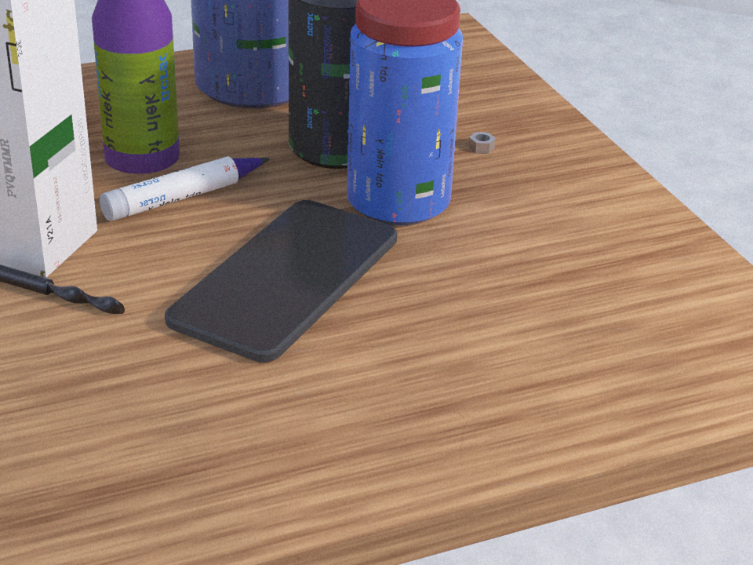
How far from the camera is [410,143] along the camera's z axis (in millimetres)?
812

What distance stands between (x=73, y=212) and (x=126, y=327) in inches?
3.66

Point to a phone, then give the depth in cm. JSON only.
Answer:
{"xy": [281, 280], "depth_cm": 78.1}

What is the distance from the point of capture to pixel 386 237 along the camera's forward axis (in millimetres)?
823

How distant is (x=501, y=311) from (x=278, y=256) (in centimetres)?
13.8

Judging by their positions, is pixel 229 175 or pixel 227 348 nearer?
pixel 227 348

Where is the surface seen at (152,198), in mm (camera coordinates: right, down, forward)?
(-142, -53, 846)

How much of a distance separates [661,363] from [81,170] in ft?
1.172

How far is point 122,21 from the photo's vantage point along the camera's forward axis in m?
0.836

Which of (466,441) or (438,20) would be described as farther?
(438,20)

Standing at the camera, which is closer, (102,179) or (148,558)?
(148,558)

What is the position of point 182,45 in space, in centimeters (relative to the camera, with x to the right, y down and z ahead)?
(-45.9, -56.0, 315.8)

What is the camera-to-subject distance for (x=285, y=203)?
869mm

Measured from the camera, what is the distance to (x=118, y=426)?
68.1 cm

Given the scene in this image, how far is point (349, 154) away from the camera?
845 millimetres

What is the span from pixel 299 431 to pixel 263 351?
62mm

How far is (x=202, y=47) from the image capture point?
37.90 inches

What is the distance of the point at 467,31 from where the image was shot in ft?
3.631
